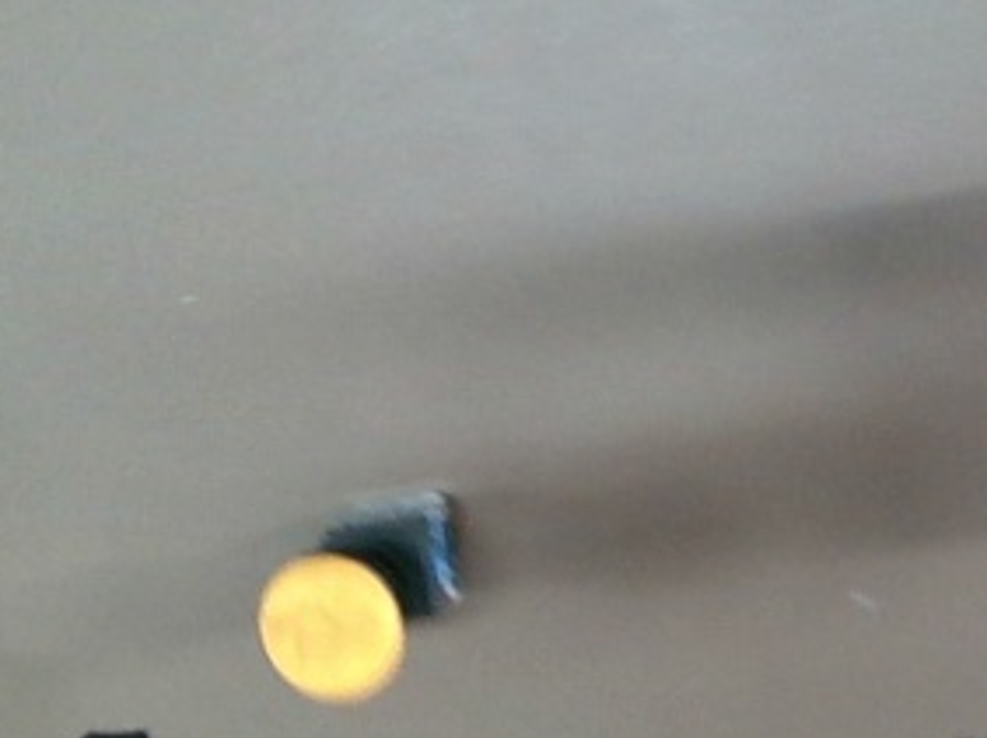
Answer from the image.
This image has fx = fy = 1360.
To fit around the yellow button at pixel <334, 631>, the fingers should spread 0.039 m.
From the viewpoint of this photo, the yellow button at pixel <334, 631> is 0.360 m away.
